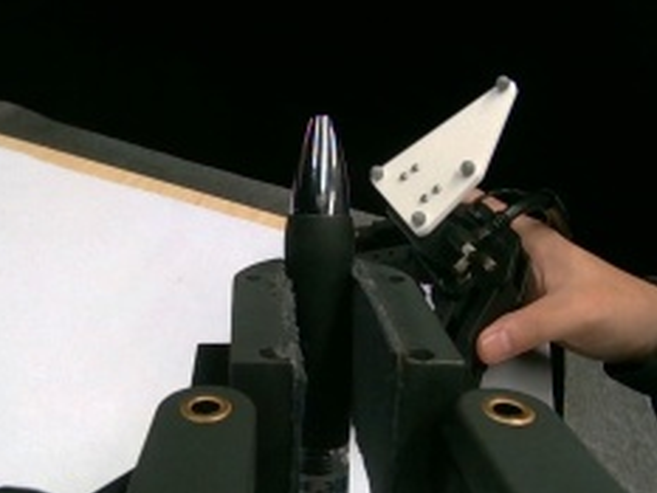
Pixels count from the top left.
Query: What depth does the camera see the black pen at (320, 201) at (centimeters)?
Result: 10.0 cm from the camera.
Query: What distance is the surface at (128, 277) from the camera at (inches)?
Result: 15.8 in.
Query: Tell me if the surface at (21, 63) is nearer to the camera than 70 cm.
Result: No
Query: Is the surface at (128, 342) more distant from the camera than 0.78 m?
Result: No
